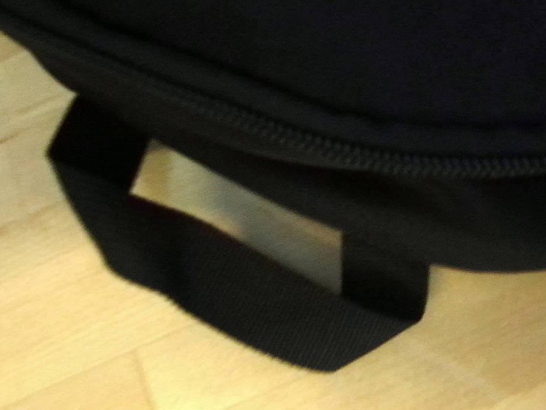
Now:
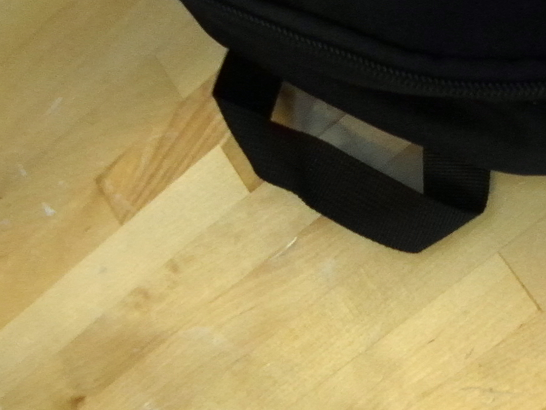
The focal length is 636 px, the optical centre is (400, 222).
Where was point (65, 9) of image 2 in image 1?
out of view
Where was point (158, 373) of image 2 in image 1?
out of view
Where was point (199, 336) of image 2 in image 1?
out of view
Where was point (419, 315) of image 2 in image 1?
[23, 402]
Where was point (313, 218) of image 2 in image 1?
out of view
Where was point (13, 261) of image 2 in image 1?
out of view
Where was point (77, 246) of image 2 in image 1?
out of view
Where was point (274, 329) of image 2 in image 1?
out of view
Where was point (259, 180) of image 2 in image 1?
out of view
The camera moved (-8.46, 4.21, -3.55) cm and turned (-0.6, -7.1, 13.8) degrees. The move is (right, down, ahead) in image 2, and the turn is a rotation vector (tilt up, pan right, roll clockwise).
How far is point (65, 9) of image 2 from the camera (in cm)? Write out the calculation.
Same point in image 1: out of view, so can't triangulate
Depth by eye: about 31.4 cm
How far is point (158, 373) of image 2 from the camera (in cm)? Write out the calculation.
Same point in image 1: out of view, so can't triangulate
Depth by eye: about 27.9 cm
